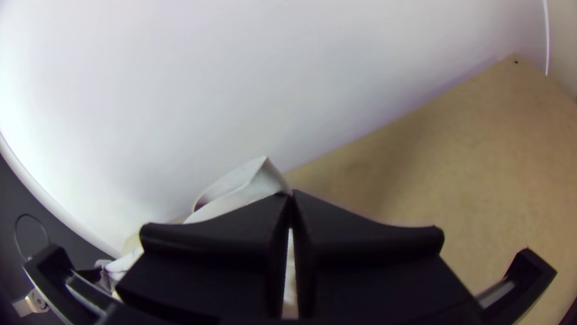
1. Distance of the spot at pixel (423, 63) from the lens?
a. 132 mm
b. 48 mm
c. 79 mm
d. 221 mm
d
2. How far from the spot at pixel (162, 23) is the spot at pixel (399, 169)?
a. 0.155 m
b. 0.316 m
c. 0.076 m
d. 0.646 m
b
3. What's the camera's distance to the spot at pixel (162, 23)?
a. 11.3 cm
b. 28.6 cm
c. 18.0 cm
c
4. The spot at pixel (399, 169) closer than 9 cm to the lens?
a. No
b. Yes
a
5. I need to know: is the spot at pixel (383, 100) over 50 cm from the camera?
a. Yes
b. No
b
